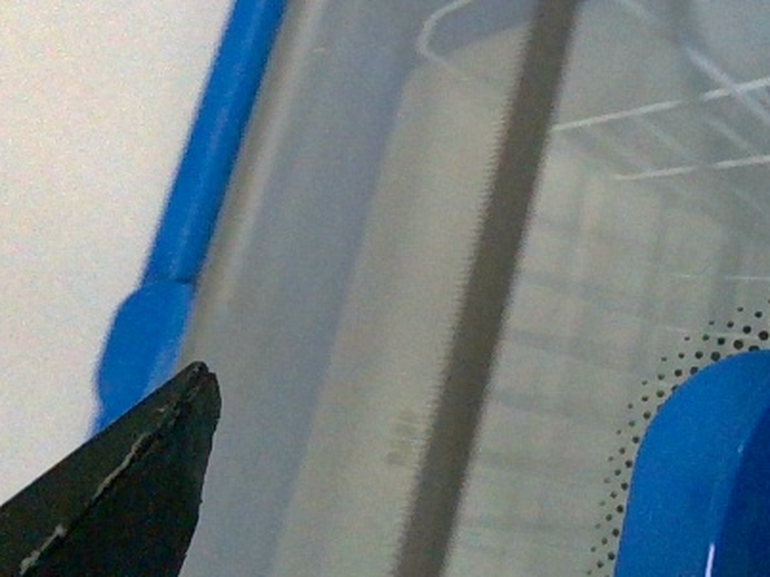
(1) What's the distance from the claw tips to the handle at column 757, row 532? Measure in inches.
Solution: 1.3 inches
